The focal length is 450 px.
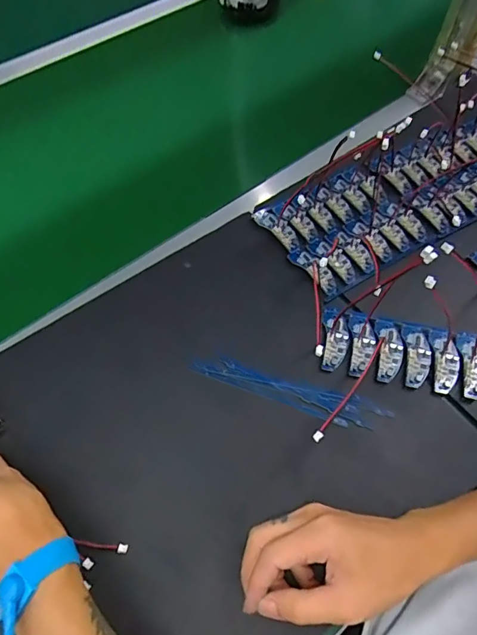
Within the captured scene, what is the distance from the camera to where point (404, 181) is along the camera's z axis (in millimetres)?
549

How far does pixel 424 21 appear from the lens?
965mm

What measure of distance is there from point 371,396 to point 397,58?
1088 millimetres

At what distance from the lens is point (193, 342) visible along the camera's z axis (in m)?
0.45

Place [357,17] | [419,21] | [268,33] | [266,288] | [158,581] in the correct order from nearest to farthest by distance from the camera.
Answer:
[158,581], [266,288], [268,33], [419,21], [357,17]

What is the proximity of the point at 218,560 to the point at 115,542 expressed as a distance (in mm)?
85

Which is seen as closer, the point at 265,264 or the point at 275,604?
the point at 275,604

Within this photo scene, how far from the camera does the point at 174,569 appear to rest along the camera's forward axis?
36.0 cm

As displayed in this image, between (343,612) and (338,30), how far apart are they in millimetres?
1320

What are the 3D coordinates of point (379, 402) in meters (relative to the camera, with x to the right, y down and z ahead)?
(0.131, 0.079, 0.418)

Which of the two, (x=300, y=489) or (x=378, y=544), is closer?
(x=378, y=544)

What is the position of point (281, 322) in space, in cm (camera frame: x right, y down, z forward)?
(4.4, 0.5, 46.2)

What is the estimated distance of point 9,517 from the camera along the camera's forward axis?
30.2cm

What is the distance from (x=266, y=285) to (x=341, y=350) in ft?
0.35

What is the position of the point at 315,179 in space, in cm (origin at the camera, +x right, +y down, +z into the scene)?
(7.5, -13.5, 43.9)

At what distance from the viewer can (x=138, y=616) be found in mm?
341

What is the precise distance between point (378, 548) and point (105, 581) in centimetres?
21.0

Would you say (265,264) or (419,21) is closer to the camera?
(265,264)

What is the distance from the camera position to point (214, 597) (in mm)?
352

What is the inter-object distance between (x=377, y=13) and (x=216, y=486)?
1.11 m

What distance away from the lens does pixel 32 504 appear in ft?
1.05

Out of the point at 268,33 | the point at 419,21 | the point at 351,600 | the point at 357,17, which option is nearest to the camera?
the point at 351,600

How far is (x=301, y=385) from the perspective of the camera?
42.9cm
